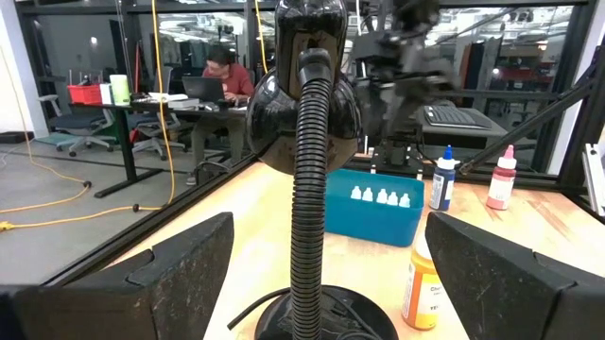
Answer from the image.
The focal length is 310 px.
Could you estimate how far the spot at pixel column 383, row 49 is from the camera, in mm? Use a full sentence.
In this image, the depth of the spot at pixel column 383, row 49 is roughly 417 mm.
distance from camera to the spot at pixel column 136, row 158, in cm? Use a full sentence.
The spot at pixel column 136, row 158 sits 352.5 cm from the camera.
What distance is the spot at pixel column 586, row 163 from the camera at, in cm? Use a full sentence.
The spot at pixel column 586, row 163 has a depth from the camera of 60.1 cm.
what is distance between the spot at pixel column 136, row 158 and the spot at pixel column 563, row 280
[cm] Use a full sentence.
The Euclidean distance from the spot at pixel column 136, row 158 to the spot at pixel column 563, row 280 measures 400.8 cm.
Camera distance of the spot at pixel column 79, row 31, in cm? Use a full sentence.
From the lens, the spot at pixel column 79, row 31 is about 368.7 cm away.
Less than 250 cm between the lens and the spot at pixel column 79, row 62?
no
